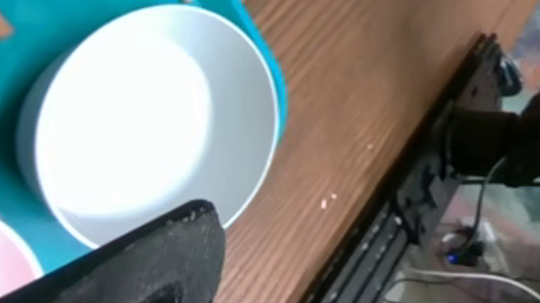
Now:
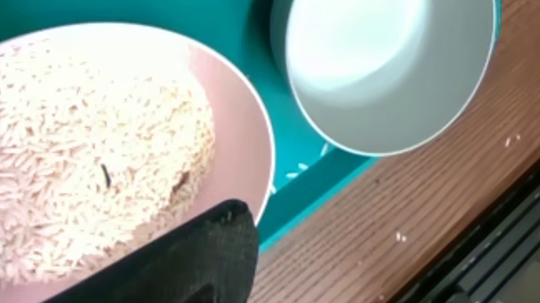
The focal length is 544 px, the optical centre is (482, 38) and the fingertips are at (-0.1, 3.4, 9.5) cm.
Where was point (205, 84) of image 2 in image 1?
out of view
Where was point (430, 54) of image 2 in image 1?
[216, 142]
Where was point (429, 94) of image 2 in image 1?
[222, 179]
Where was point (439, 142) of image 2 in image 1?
[249, 223]
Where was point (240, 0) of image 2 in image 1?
out of view
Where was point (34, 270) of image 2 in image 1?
out of view
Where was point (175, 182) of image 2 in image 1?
out of view
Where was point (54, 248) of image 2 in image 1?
out of view
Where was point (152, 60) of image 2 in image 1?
out of view
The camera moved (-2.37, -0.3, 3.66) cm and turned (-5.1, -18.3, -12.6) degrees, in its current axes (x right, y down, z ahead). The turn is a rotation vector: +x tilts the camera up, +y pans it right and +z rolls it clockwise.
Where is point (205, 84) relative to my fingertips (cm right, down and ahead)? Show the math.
Match in image 1: out of view, so can't triangulate
Depth by eye ~ 21.7 cm
Right of the camera ~ -11.2 cm
Down from the camera ~ 1.8 cm
From the fingertips = (right, down, depth) - fingertips = (-11.2, 1.8, 21.7) - (-0.1, 3.4, 9.5) = (-11.1, -1.6, 12.2) cm
Between the fingers? no
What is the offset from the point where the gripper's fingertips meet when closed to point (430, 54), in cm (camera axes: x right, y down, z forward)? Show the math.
Match in image 1: (216, 142)
Lens distortion: small
Corrected for the turn = (216, 142) rotated by (5.1, 18.3, 12.6) degrees = (399, 49)
Shift in x = 399 - 430 = -31 px
Pixels from centre = 399 - 482 = -83 px
Depth = (focal length * move right - pixels from centre * move ahead) / shift = (544 * (-2.37) - (-83) * 3.66) / (-31) = (-1289.28 - (-303.78)) / (-31) = -985.5 / (-31) = 31.8 cm
Right of the camera = (x - centre x) * depth / focal length = (430 - 482) * 31.8 / 544 = -3.0 cm
Down from the camera = (y - centre y) * depth / focal length = (54 - 38) * 31.8 / 544 = 0.9 cm
From the fingertips = (right, down, depth) - fingertips = (-3.0, 0.9, 31.8) - (-0.1, 3.4, 9.5) = (-2.9, -2.5, 22.3) cm
Between the fingers? no
